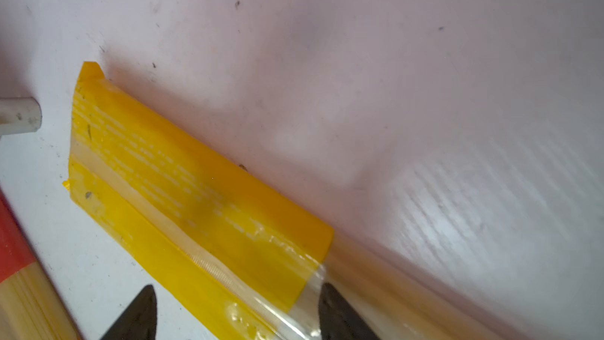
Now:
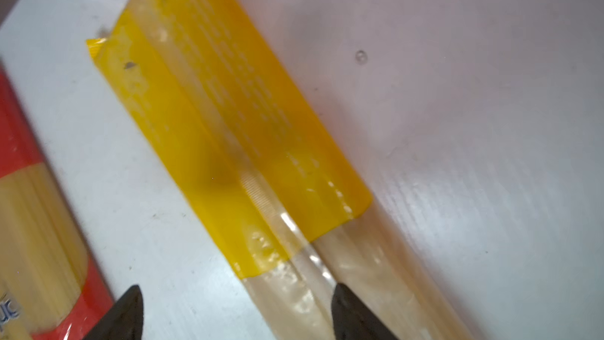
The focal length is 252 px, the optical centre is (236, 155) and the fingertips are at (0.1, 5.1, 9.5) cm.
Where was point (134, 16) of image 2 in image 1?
[76, 157]
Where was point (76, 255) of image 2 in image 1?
out of view
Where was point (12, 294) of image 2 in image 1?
out of view
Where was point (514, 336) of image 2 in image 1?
out of view
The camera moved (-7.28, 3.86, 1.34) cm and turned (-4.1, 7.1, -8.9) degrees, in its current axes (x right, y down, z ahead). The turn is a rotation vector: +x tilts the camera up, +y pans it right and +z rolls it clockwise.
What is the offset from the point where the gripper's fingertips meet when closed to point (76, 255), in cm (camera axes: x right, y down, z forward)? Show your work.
Same point in image 1: out of view, so can't triangulate
Depth by eye ≈ 19.8 cm
Right of the camera ≈ -12.5 cm
Down from the camera ≈ 7.4 cm
From the fingertips = (right, down, depth) − fingertips = (-12.5, 7.4, 19.8) − (0.1, 5.1, 9.5) = (-12.6, 2.3, 10.3) cm
Would closing now pinch that exact spot? no
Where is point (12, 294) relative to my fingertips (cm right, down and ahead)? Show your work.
Same point in image 1: out of view, so can't triangulate
Depth by eye ≈ 20.4 cm
Right of the camera ≈ -18.2 cm
Down from the camera ≈ 10.5 cm
From the fingertips = (right, down, depth) − fingertips = (-18.2, 10.5, 20.4) − (0.1, 5.1, 9.5) = (-18.3, 5.4, 10.9) cm
Would closing now pinch that exact spot? no
